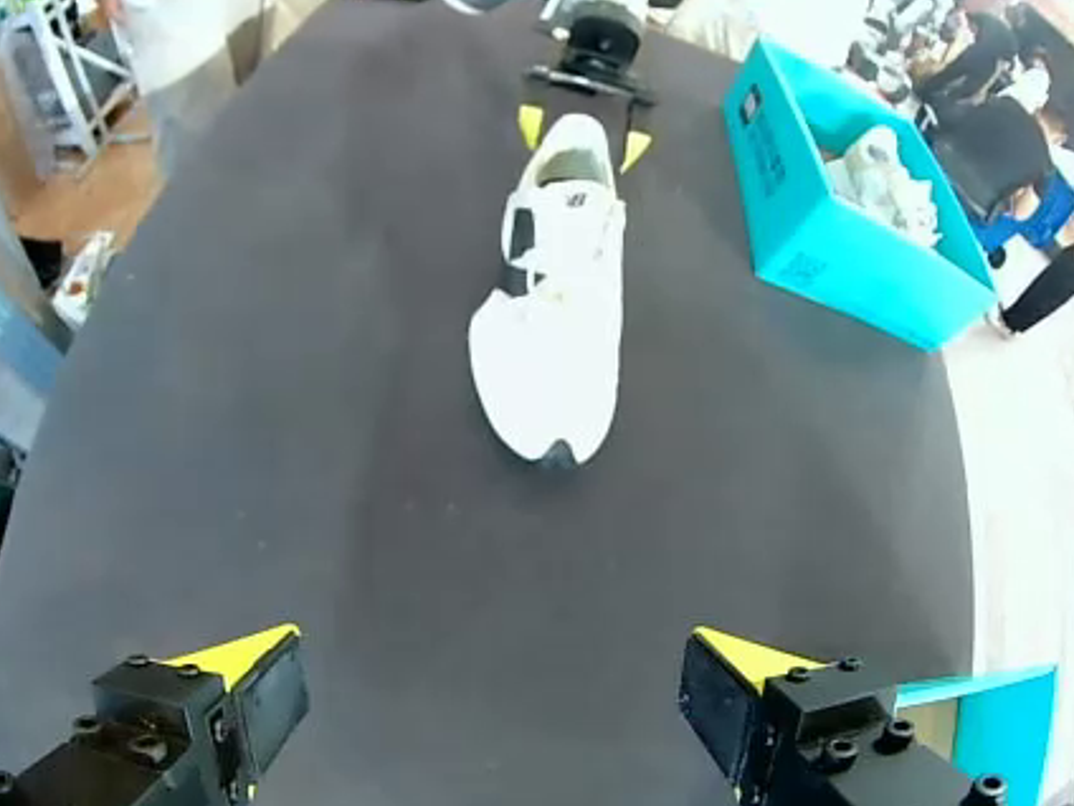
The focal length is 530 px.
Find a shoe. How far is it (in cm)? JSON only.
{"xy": [543, 338], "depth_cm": 35.1}
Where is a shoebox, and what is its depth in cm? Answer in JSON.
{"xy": [796, 112], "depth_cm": 42.6}
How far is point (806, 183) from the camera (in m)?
0.410
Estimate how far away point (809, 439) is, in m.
0.442
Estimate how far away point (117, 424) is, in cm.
35.8
